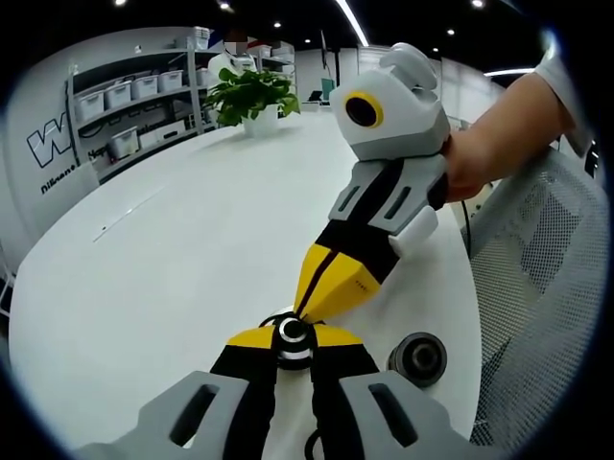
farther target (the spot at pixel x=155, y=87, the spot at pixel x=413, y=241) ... the spot at pixel x=155, y=87
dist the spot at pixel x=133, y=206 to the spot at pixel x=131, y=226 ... 0.104 m
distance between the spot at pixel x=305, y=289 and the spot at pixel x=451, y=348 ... 0.132 m
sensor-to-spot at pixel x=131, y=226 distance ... 0.265 m
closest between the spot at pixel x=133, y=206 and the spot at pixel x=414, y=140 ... the spot at pixel x=414, y=140
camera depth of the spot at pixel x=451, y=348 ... 0.109 m
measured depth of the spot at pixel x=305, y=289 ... 0.119 m
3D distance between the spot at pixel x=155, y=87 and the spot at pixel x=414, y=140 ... 2.404 m
